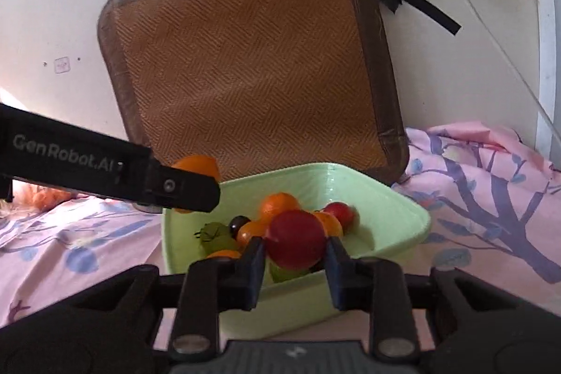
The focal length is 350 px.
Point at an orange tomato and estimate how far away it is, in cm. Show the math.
Pixel: (284, 198)
Opposite edges: (259, 213), (294, 197)
Apparent size = sqrt((294 - 259)^2 + (213 - 197)^2) = 38 px
Real size: about 3.4 cm
Depth = focal length * real size / apparent size = 350 * 3.4 / 38 = 31.3 cm
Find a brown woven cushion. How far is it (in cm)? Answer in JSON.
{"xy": [250, 53], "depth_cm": 42.9}
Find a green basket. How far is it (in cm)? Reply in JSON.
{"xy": [393, 224], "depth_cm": 25.3}
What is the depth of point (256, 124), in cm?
45.4
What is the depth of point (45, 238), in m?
0.340
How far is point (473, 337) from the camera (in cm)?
5.4
